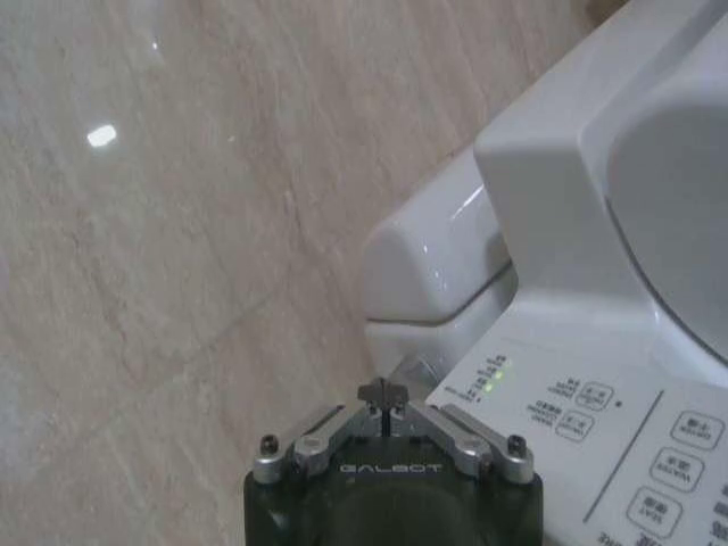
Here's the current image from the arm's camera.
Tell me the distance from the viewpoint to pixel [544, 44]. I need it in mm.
Somewhere near 558 mm.
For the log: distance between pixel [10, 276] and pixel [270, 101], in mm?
~255 mm
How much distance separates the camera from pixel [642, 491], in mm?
It's roughly 115 mm from the lens.
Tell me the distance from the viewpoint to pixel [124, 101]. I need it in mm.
338 mm, roughly.
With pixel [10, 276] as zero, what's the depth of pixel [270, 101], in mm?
by 90 mm
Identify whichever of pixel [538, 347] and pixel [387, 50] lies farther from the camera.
That would be pixel [387, 50].
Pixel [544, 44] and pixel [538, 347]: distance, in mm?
The distance is about 513 mm.
